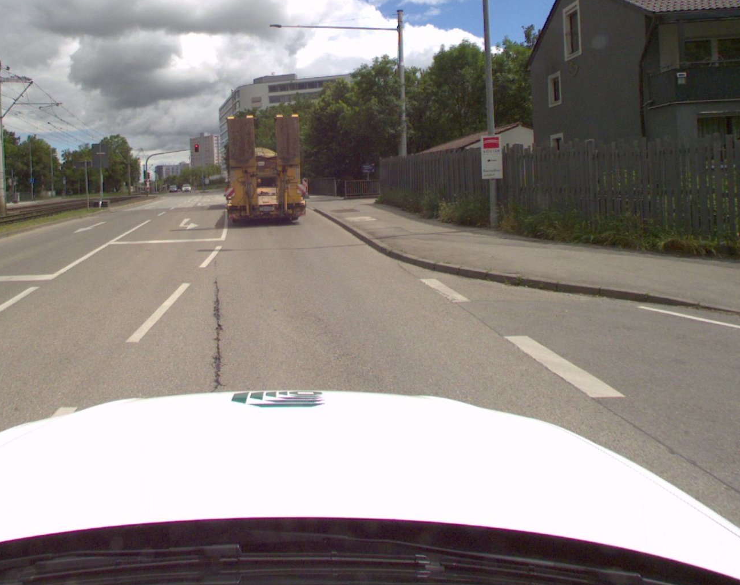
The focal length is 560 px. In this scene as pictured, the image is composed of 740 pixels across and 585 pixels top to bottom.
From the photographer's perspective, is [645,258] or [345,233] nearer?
[645,258]

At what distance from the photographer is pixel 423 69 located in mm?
36384

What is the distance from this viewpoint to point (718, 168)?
10.1 metres

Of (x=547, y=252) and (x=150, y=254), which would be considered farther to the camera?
(x=150, y=254)

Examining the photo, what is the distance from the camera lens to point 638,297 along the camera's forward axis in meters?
7.68

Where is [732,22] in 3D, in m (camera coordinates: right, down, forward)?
(11.08, -8.37, 18.26)

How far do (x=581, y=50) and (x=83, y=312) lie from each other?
2173cm

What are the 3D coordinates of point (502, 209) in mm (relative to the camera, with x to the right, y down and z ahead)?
(2953, -1926, 13439)

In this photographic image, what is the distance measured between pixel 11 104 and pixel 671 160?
1143 inches

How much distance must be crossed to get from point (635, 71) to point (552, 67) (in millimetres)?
6260

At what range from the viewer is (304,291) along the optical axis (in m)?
7.61

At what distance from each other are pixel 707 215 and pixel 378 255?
5438 mm

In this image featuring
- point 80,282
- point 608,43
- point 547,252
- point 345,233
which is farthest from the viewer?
point 608,43

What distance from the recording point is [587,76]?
71.9 ft

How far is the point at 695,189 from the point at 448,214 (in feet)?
19.3

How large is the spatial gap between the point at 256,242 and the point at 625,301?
8.13 m

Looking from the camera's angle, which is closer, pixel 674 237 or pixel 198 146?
pixel 674 237

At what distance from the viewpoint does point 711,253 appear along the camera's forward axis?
33.1 ft

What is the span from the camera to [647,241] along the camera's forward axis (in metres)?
10.6

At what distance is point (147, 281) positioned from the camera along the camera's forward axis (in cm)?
817

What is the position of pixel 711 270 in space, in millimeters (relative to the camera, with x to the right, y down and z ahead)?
(4672, -400, 8892)

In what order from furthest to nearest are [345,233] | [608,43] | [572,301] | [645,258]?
[608,43] > [345,233] > [645,258] > [572,301]

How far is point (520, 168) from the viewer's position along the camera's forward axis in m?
12.8
